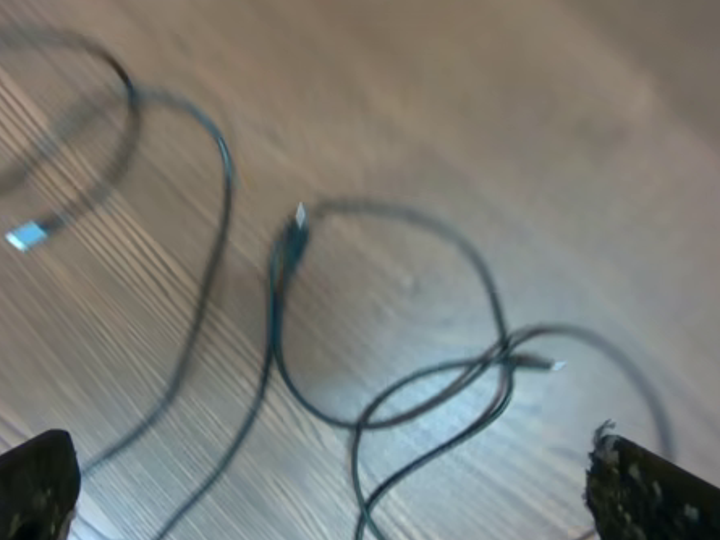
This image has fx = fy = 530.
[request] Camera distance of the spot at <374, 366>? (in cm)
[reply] 39.6
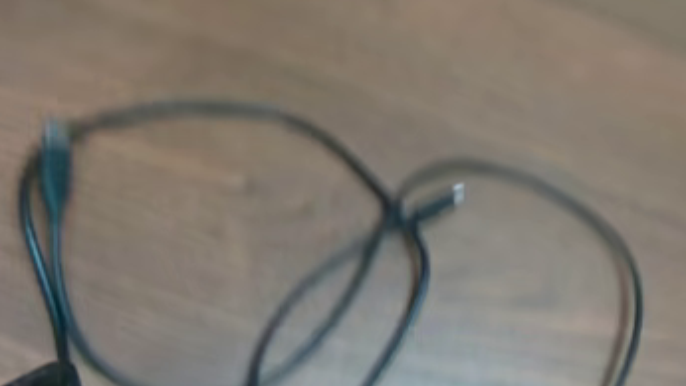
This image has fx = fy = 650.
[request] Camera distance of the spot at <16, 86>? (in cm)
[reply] 36.7
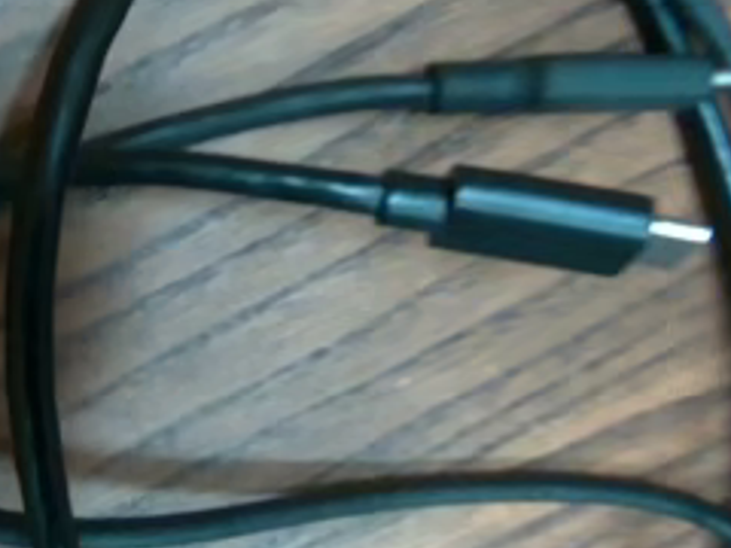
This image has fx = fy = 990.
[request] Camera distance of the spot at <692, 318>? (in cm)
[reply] 15.5
